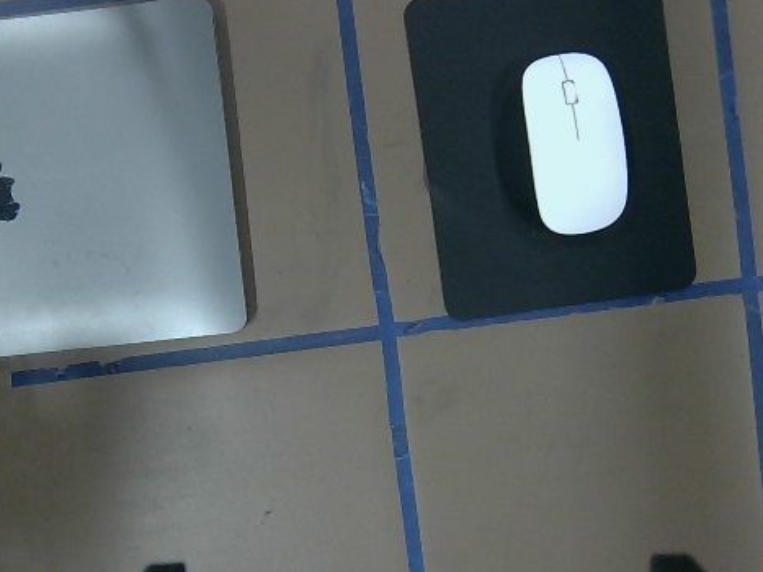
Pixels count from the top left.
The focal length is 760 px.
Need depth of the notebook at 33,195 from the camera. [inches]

19.4 in

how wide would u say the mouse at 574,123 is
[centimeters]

5.9 cm

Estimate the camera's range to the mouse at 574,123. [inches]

18.4 in

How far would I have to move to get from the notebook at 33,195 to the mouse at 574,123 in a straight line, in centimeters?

34.7 cm

